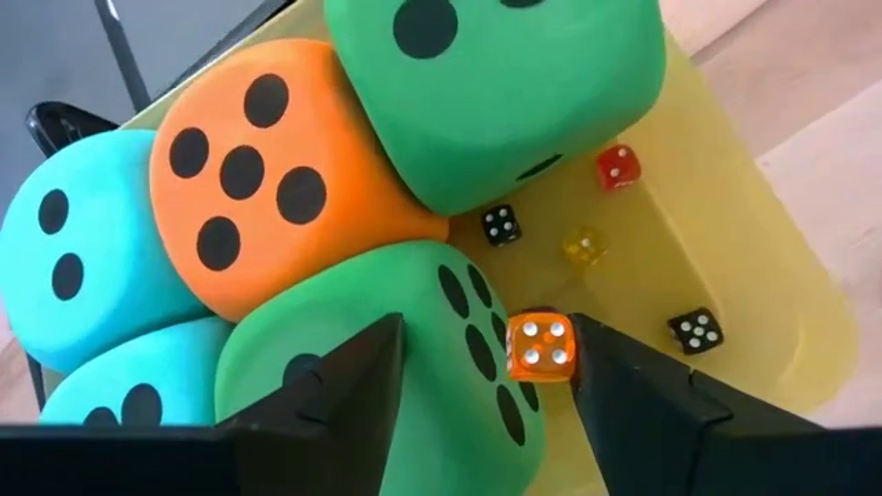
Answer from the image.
Suppose someone exchanges the positions of the small black die @ (x=696, y=329) and the small orange die @ (x=540, y=335); where would the small black die @ (x=696, y=329) sit relative to the small orange die @ (x=540, y=335) in the photo, right or left?
left
If you kept only the pixel columns with index below width / 2, would the small black die @ (x=696, y=329) still be visible?
no
If this photo were flipped left-to-right, on which side would the translucent yellow tray @ (x=709, y=250) appear, right or left?
left
In pixel coordinates with the origin at the top-left and y increasing downward, which has the smaller y value: the small red die @ (x=616, y=160) or the small orange die @ (x=540, y=335)?
the small red die
